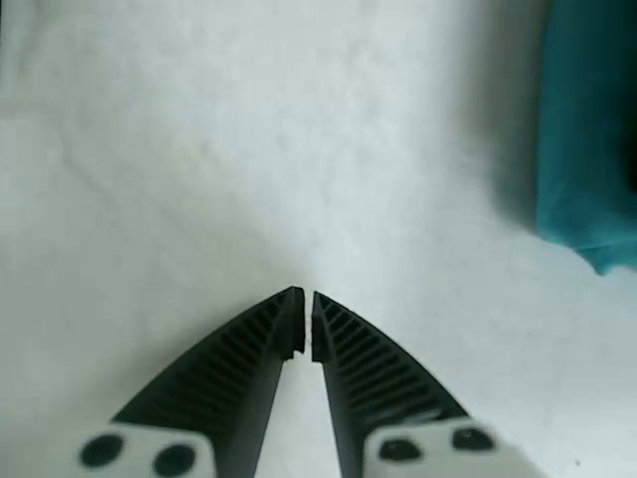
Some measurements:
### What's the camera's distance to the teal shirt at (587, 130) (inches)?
approx. 4.9 inches

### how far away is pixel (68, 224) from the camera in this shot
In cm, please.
approx. 12.7 centimeters

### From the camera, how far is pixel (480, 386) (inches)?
approx. 5.4 inches

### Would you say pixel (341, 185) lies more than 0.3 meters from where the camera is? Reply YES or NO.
NO

